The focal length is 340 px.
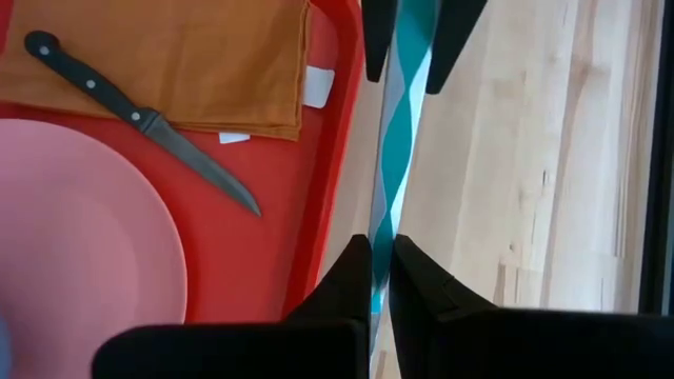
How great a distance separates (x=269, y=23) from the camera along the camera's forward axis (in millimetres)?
288

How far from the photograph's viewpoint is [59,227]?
0.839 feet

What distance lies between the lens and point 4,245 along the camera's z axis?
0.249 meters

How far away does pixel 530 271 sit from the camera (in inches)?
11.95

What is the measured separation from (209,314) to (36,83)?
0.219 meters

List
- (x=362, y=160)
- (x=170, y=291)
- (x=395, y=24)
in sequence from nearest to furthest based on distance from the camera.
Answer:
(x=395, y=24)
(x=170, y=291)
(x=362, y=160)

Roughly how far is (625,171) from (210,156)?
1.253 ft

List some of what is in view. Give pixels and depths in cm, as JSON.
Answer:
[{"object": "pink plate", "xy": [79, 225], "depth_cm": 25.7}]

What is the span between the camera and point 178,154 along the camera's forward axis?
0.265m

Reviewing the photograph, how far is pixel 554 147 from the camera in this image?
32.0 cm

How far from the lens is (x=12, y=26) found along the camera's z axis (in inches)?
10.32

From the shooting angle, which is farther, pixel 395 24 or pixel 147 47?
pixel 147 47

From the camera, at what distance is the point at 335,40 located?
0.989 feet

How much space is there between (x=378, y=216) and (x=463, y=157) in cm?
23.0

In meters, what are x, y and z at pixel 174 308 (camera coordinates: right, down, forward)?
(-0.123, 0.086, 0.249)

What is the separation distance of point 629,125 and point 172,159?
0.424 metres

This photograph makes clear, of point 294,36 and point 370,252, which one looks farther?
point 294,36

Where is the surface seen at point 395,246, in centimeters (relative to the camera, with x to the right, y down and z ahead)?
(1.5, 1.5, 9.4)
